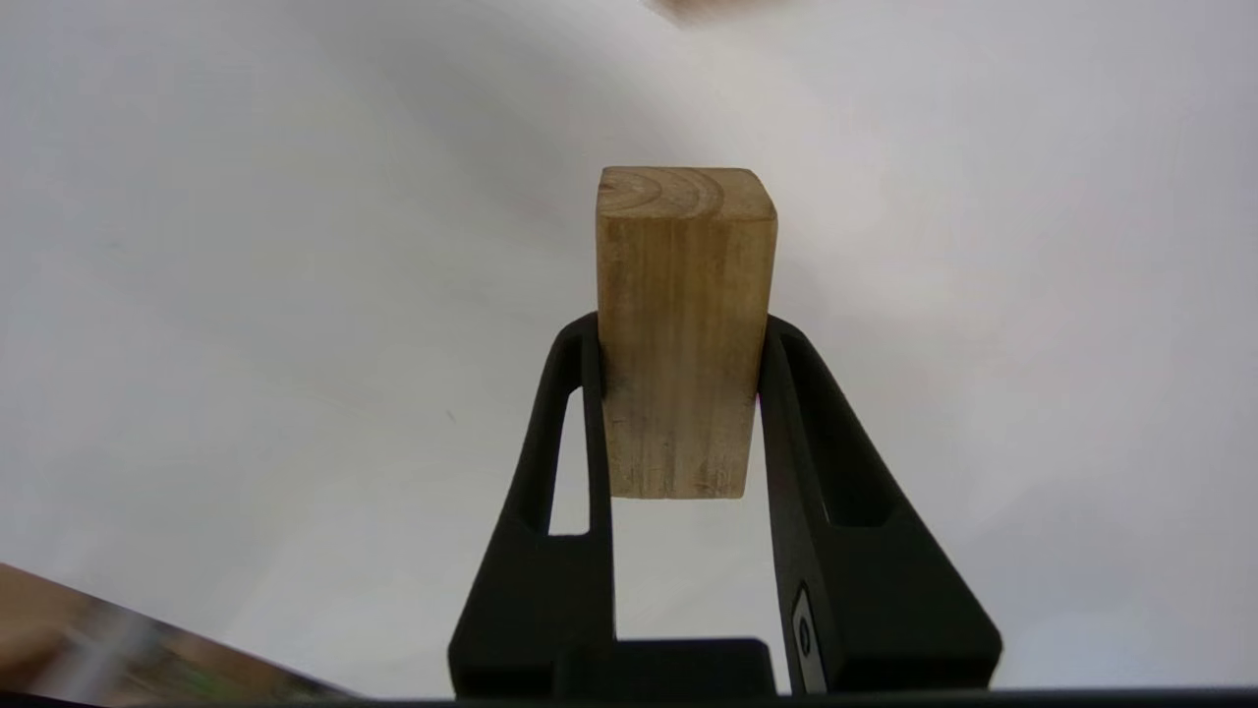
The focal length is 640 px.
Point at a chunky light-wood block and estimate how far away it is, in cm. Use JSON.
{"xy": [688, 217], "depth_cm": 10.0}
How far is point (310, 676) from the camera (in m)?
0.303
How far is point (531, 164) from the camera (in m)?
0.200
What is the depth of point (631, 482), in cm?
12.8
